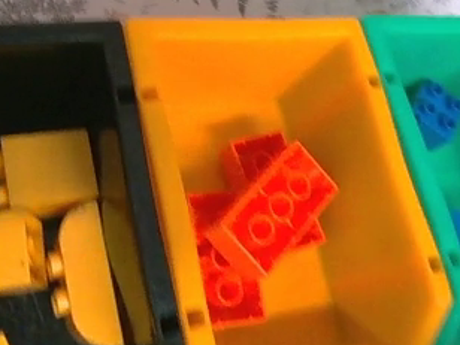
**If a lidar swept both from the same distance, which of the yellow-orange bin @ [357, 303] or the red-orange lego @ [281, 205] would it hit with fewer beams?**
The red-orange lego.

**If you moved each item into the custom-cut foam slot meant for the other, which would drop in easily, the yellow-orange bin @ [357, 303] or the red-orange lego @ [281, 205]?**
The red-orange lego.

